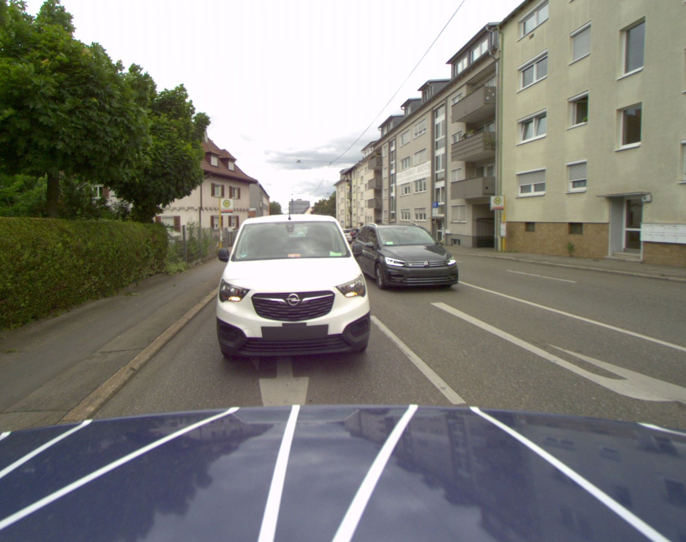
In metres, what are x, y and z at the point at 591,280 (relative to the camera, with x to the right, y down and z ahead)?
(7.41, 0.21, 11.88)

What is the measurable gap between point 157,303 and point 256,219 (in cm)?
4872

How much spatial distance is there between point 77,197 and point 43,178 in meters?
6.07

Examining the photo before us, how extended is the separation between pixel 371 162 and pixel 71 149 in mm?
46227

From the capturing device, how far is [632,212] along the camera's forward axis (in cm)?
1555

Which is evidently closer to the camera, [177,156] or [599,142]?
[177,156]

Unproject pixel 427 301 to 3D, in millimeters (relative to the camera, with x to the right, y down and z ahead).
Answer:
(1726, 621, 7980)

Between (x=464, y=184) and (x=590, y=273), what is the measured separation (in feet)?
39.2

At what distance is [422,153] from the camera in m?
33.4

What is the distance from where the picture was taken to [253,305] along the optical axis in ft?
11.5

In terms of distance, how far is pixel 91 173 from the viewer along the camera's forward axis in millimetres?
5221

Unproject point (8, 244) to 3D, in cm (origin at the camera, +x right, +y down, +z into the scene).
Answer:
(-449, -34, 406)

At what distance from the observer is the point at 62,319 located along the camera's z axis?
542 centimetres

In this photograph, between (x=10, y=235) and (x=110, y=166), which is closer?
(x=10, y=235)

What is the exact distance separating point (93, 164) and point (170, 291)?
4148 mm

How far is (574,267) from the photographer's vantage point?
14954 mm

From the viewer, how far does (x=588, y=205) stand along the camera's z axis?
53.3ft

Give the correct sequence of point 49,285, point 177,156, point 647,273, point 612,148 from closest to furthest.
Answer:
point 49,285
point 177,156
point 647,273
point 612,148

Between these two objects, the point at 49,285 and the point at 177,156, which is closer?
the point at 49,285

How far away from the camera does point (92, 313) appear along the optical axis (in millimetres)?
6156

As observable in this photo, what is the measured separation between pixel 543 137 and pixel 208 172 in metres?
22.7

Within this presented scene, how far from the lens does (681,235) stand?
12.9m

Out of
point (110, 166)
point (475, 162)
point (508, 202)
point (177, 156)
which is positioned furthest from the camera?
point (475, 162)
